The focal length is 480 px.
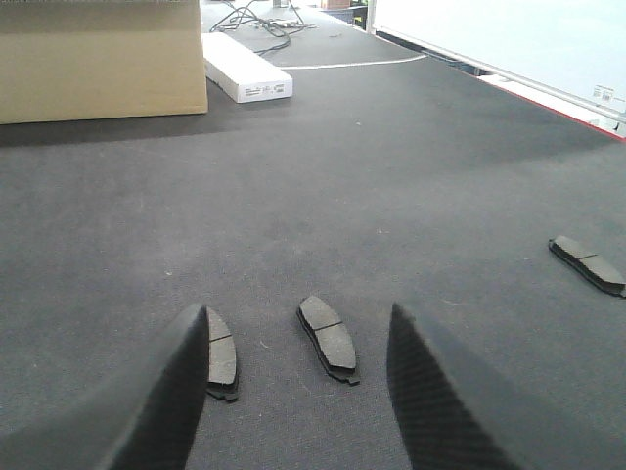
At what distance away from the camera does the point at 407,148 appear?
891mm

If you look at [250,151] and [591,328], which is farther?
[250,151]

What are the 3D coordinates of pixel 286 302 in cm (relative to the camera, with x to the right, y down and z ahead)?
(-1.4, 9.4, 51.6)

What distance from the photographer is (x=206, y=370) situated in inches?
5.07

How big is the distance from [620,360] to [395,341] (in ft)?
1.478

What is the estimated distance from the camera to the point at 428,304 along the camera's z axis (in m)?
0.519

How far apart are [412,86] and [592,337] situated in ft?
2.914

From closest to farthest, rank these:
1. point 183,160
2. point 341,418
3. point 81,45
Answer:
point 341,418, point 183,160, point 81,45

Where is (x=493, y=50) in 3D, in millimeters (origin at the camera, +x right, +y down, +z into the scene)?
(520, -437, 1302)

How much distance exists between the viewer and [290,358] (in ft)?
1.476

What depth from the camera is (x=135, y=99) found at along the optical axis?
970 mm

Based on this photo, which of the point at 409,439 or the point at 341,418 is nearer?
the point at 409,439

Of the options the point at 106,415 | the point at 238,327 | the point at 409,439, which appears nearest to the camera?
the point at 106,415

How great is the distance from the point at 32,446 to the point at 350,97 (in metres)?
1.138

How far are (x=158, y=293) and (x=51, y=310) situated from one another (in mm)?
105

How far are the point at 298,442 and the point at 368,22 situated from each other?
5.912ft

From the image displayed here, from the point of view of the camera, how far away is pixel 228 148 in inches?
34.26

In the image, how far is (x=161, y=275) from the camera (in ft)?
1.810

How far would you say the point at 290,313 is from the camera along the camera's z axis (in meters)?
0.501

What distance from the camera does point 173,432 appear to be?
0.094 meters

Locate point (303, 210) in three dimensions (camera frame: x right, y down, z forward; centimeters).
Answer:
(0.6, -0.5, 68.7)

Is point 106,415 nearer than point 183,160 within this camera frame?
Yes

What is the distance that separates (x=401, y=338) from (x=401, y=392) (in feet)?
0.040
